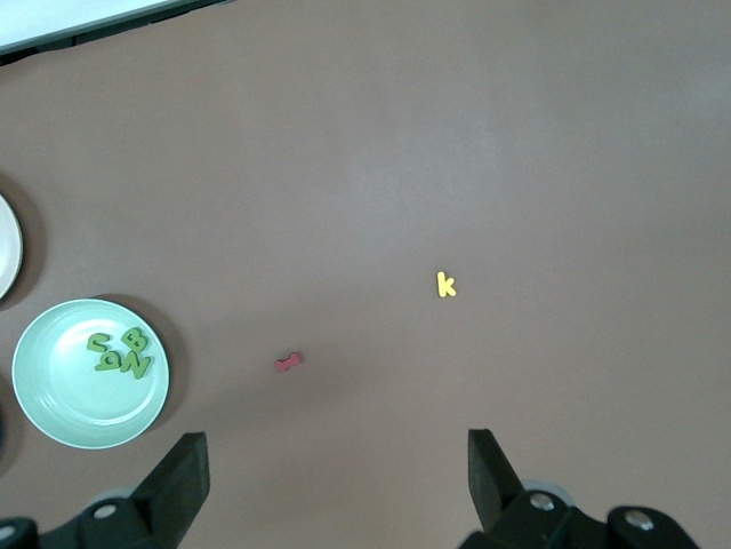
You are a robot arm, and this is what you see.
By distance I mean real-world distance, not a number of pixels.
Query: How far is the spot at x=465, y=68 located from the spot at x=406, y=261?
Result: 26.3cm
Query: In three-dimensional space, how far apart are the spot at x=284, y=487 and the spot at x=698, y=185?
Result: 70.4cm
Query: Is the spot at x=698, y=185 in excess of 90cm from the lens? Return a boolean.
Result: false
